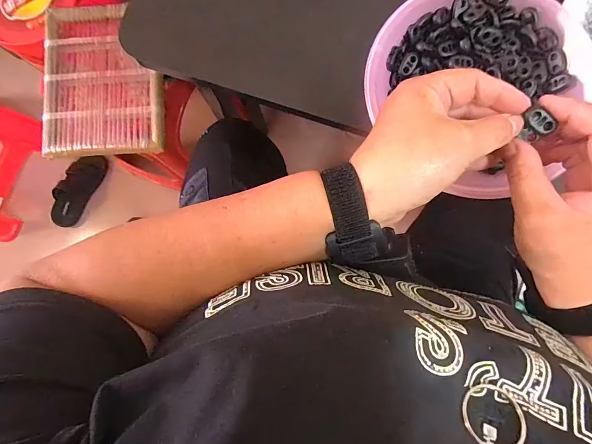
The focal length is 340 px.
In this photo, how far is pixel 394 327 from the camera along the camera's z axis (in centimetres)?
16.3

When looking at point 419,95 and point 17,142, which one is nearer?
point 419,95

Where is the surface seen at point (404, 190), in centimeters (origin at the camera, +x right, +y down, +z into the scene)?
(6.5, -1.9, 20.3)

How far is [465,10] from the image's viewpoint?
306 mm

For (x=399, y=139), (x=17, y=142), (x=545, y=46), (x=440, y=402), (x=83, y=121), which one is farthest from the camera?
(x=17, y=142)

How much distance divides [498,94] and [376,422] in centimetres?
21.1

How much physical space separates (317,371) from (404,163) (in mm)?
125

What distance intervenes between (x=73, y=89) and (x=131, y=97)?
10.9 cm

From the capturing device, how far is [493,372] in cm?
16.7

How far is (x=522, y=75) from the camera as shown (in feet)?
1.021

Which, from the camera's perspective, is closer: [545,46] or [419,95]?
[419,95]

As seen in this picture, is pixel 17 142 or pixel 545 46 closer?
pixel 545 46

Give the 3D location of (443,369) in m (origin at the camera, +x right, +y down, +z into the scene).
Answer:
(0.070, 0.070, 0.161)

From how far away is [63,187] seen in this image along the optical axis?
40.48 inches

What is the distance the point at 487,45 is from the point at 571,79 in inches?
3.08

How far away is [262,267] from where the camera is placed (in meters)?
0.217

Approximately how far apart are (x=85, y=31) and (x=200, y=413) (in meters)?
0.783

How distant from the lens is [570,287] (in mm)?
223

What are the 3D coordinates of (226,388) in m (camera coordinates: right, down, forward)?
(-0.025, 0.060, 0.122)

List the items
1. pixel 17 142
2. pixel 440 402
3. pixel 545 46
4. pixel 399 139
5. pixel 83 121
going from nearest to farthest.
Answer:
pixel 440 402 < pixel 399 139 < pixel 545 46 < pixel 83 121 < pixel 17 142

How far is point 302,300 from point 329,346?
0.036 m

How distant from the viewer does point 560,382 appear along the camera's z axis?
0.569 feet

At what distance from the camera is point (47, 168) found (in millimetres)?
1114
